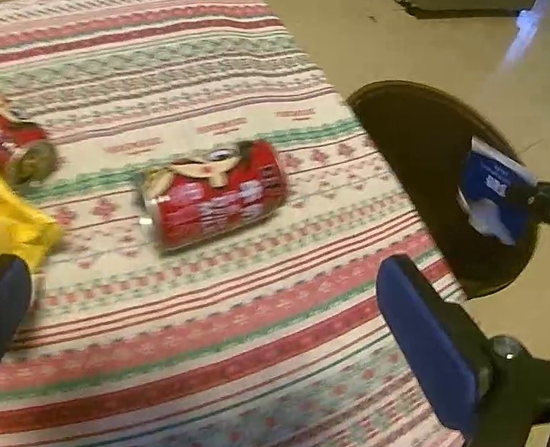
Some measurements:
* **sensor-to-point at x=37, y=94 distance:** 0.29 meters.
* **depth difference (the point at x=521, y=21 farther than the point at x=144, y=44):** 1.09 meters.
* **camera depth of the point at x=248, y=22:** 0.41 meters.
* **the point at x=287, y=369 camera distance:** 0.24 meters.
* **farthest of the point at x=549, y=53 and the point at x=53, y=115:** The point at x=549, y=53.
